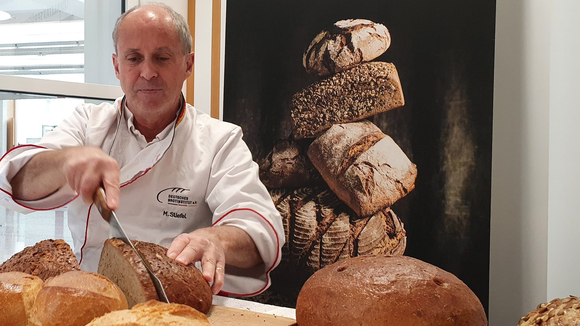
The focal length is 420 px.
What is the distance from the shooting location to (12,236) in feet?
5.02

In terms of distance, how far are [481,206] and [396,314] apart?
3.71ft

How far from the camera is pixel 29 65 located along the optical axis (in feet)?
5.24

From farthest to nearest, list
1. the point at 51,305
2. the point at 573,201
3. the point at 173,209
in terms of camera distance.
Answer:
the point at 173,209
the point at 573,201
the point at 51,305

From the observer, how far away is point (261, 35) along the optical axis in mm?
2057

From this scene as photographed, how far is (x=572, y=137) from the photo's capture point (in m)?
1.22

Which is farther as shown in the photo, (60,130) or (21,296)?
(60,130)

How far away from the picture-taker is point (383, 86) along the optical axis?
1820 mm

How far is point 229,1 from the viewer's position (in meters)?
2.13

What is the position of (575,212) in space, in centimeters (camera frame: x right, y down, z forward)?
(78, 14, 116)

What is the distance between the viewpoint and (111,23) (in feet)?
6.60

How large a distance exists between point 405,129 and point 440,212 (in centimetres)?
37

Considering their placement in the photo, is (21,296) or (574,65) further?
(574,65)

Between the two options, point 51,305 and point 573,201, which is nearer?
point 51,305

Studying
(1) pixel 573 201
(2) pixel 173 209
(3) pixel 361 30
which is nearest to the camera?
(1) pixel 573 201

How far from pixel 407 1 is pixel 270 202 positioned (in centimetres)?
108

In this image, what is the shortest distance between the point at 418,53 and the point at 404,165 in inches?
18.6

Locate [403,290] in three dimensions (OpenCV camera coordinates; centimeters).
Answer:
(19, 21, 71)

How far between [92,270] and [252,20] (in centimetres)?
135

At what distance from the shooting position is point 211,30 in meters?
2.26

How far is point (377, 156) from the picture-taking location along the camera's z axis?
1.82 metres

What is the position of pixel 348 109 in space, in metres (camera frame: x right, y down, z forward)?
(0.26, -0.24, 1.88)

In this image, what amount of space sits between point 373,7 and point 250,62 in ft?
2.09
